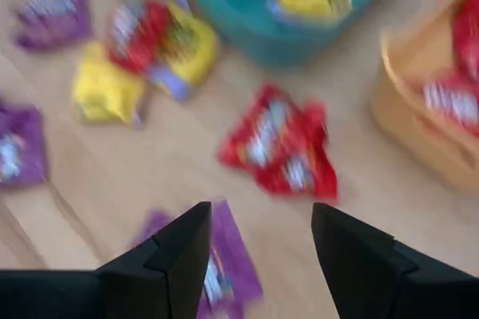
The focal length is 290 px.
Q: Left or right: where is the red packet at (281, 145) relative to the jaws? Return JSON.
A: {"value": "right"}
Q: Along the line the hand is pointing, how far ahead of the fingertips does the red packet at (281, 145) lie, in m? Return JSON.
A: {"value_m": 0.119}
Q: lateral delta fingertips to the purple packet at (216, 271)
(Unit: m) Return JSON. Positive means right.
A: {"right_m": -0.024}
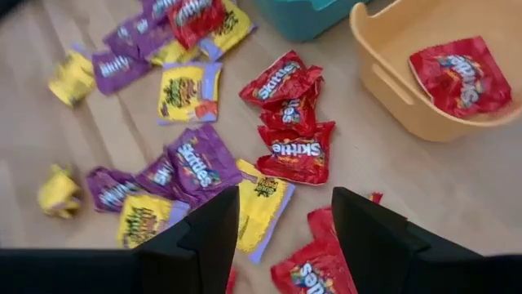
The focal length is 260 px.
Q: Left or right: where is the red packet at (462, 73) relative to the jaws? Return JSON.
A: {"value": "right"}
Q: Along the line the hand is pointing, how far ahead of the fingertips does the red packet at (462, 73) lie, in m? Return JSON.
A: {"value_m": 0.155}
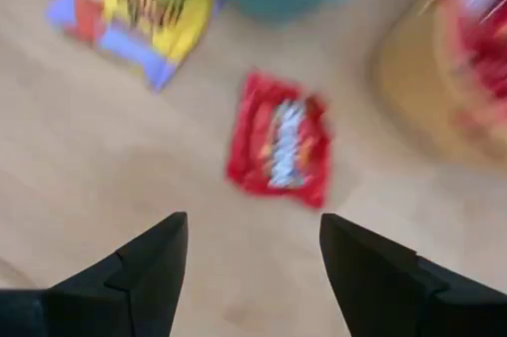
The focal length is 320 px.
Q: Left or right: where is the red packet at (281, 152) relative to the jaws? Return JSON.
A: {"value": "right"}
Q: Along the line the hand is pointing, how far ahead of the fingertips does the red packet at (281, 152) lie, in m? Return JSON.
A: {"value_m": 0.105}
